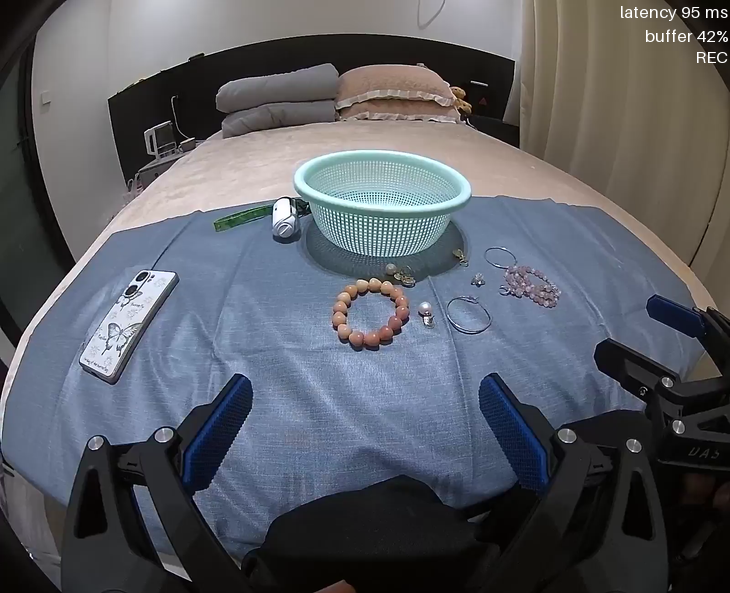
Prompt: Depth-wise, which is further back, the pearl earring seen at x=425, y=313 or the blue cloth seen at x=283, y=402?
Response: The pearl earring

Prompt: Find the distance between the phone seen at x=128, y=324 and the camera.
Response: 0.227 m

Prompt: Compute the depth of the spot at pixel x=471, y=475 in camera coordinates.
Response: 0.153 m

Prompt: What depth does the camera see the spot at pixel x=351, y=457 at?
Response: 0.165 m

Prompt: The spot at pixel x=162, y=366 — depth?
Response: 0.202 m

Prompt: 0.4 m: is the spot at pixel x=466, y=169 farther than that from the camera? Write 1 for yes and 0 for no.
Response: 1

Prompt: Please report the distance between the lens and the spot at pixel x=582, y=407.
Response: 0.181 m

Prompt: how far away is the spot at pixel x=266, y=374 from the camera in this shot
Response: 0.206 m

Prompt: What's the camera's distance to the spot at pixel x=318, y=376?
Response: 0.205 m

